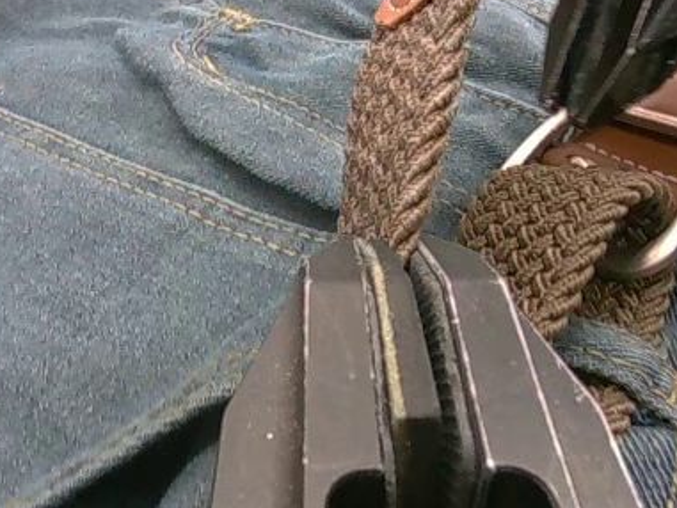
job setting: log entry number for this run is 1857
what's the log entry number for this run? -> it's 1857
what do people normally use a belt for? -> holding up trousers
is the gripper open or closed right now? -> it's closed, or nearly so, with its jaws pinched together.
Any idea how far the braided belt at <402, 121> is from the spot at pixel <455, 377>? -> roughly 4.6 cm
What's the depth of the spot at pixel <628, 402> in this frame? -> It's roughly 11.4 cm from the lens.
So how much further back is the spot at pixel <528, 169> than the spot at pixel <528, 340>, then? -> 5.8 cm farther.
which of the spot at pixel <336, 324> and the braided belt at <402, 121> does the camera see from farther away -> The braided belt at <402, 121> sits farther back.
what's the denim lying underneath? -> the denim is under the brown woven belt.
